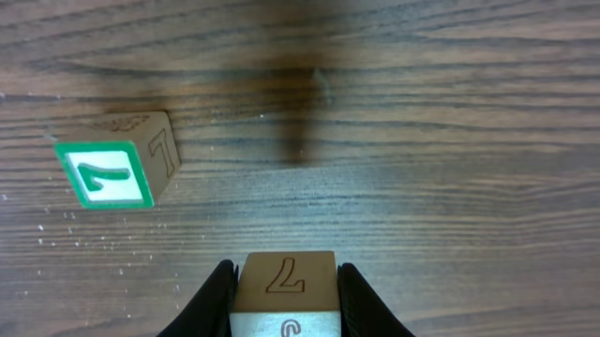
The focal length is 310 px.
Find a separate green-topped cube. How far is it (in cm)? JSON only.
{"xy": [117, 155], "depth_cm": 10.8}
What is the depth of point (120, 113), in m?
0.130
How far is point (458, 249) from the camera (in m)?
0.166
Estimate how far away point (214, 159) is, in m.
0.142
